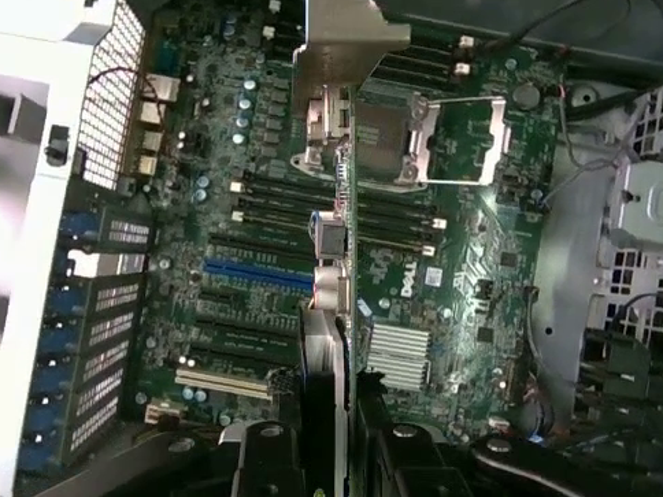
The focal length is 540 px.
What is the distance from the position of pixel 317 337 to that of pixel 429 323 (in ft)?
0.89

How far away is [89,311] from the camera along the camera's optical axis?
290mm

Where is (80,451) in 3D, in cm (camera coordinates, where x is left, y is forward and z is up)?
(14.9, 31.2, -12.0)

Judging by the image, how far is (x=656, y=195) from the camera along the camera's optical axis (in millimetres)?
337

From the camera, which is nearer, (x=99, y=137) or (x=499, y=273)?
(x=99, y=137)

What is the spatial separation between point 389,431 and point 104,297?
0.25 m

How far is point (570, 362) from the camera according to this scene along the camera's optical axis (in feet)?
1.41

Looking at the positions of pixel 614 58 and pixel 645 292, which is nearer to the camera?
pixel 645 292

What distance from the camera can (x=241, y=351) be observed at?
39.7 cm

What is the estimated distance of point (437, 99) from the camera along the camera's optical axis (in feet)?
1.34

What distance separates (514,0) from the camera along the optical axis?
0.36 meters

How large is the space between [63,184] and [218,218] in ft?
0.52

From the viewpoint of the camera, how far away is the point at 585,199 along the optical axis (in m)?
0.43

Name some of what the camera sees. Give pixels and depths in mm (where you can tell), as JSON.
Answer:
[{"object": "motherboard", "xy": [466, 230], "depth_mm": 409}, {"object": "gpu", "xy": [330, 267]}]

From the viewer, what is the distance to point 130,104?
0.35 meters

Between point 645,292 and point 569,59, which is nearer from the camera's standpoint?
point 645,292

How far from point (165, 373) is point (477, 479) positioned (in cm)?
33.2

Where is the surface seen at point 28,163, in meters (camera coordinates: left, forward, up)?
(0.236, 0.402, 0.066)
